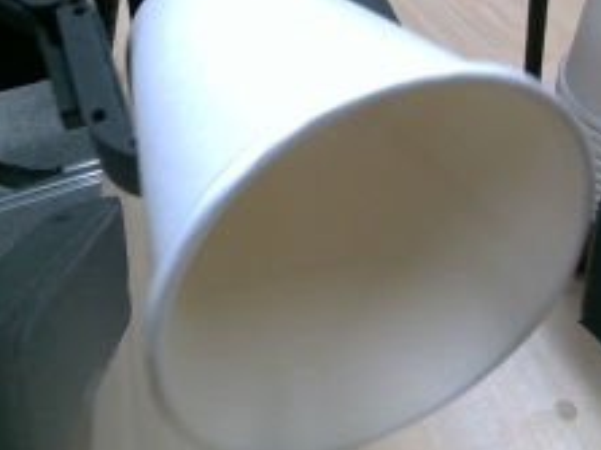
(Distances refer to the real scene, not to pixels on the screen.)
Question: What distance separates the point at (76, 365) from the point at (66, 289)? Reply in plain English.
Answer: About 1.1 cm.

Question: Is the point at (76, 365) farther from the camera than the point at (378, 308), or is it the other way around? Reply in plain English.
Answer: It's the point at (378, 308).

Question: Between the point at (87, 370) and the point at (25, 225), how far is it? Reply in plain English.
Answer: Best guess: 129.2 cm.

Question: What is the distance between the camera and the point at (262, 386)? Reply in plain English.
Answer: Depth: 10.2 cm.

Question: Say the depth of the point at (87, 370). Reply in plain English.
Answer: Maybe 7.9 cm.

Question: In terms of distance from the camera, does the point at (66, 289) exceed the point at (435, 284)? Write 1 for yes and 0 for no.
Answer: 0

